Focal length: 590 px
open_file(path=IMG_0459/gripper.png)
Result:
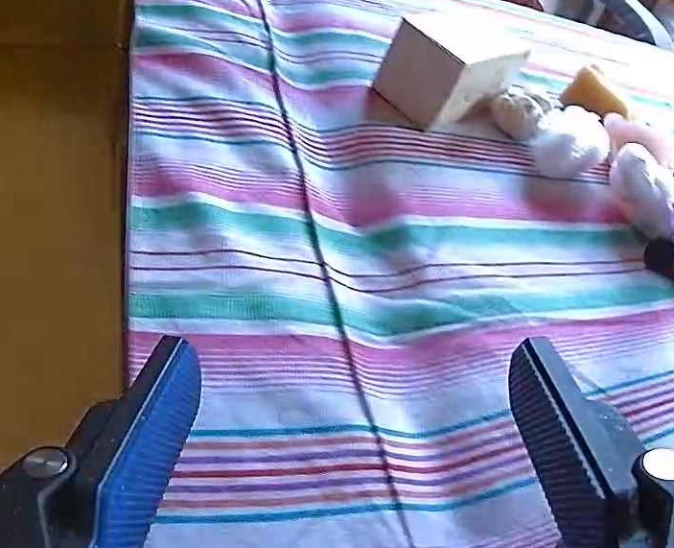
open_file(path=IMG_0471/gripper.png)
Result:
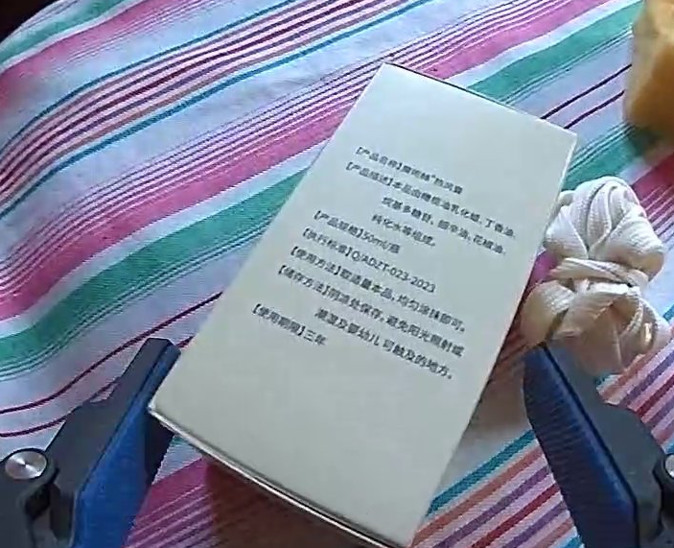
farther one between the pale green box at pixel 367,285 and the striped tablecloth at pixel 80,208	the striped tablecloth
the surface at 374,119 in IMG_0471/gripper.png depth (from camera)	4.8 in
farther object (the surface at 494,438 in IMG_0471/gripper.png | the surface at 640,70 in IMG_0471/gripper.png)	the surface at 640,70 in IMG_0471/gripper.png
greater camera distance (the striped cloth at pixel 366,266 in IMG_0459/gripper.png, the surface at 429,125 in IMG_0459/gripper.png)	the surface at 429,125 in IMG_0459/gripper.png
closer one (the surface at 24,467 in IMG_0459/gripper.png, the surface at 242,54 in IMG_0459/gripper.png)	the surface at 24,467 in IMG_0459/gripper.png
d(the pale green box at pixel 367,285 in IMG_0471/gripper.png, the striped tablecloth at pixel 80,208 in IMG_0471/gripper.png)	4.6 in
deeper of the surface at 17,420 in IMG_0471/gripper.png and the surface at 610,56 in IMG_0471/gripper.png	the surface at 610,56 in IMG_0471/gripper.png
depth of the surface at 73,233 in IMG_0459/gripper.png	8.8 in
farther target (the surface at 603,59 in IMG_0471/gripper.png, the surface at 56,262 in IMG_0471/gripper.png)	the surface at 603,59 in IMG_0471/gripper.png
